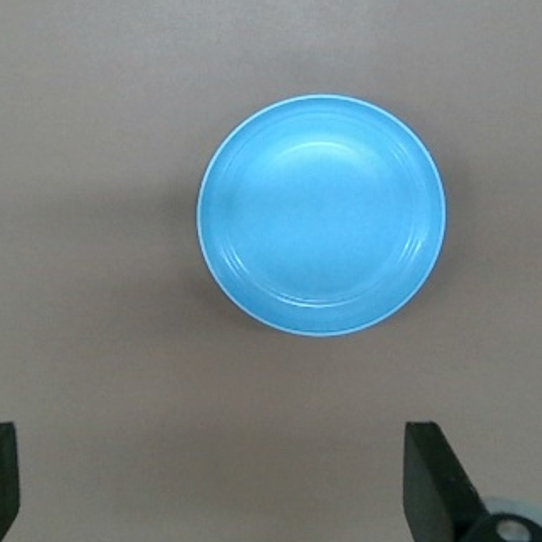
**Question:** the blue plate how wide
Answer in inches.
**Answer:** Around 7.7 inches.

